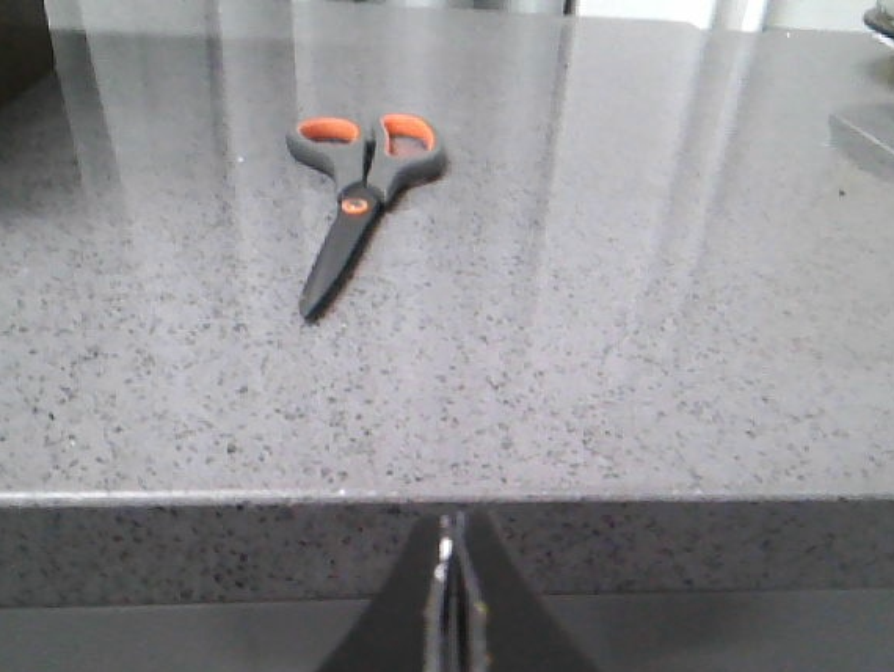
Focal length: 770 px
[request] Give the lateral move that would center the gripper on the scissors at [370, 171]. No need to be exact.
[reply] Left: 0.04 m.
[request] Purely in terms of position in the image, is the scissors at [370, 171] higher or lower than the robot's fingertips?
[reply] Higher.
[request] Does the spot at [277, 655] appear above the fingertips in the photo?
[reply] No.
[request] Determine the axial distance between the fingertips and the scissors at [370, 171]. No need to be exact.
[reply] 0.26 m.
